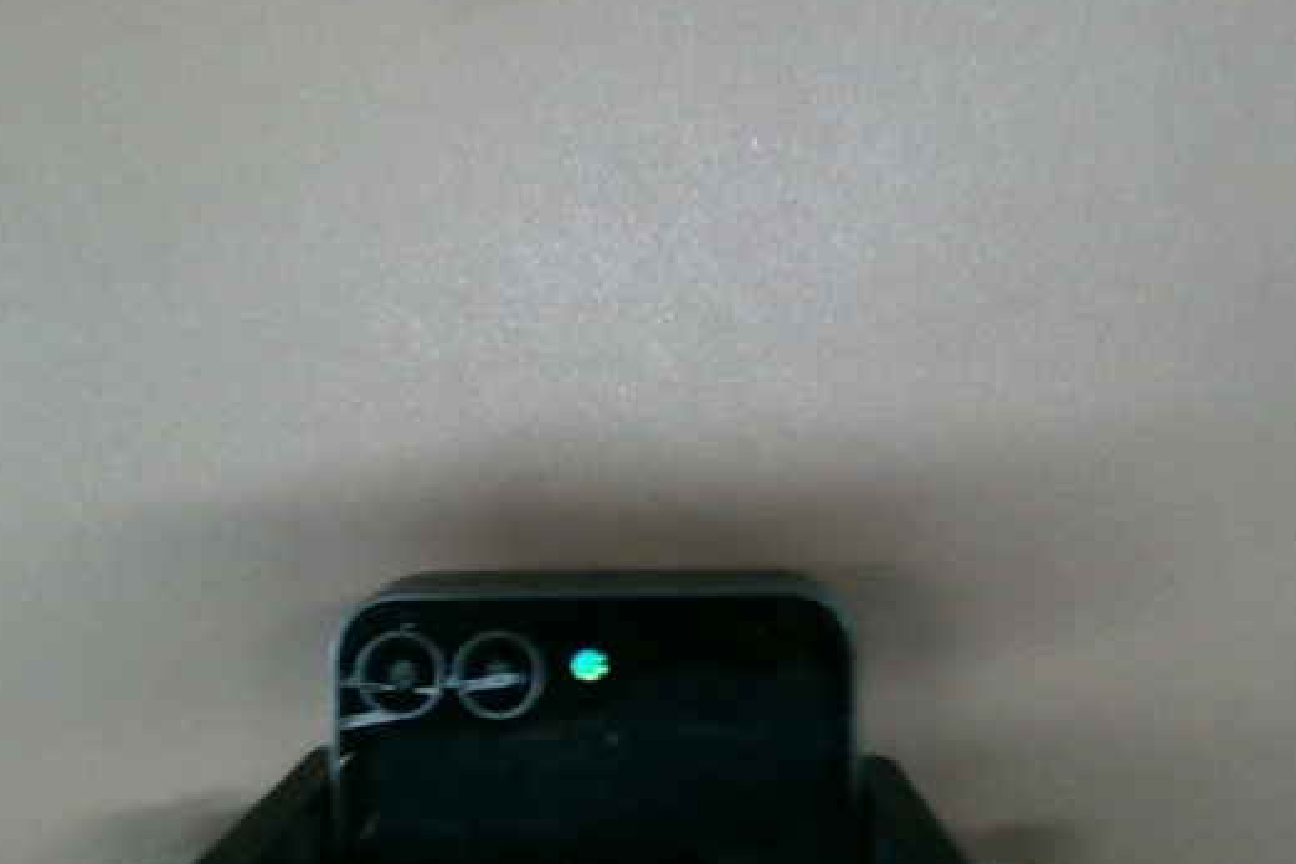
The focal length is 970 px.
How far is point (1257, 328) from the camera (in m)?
0.14
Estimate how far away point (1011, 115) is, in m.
0.14
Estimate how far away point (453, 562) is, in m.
0.14
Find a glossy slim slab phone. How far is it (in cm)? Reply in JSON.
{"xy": [594, 768], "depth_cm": 12.9}
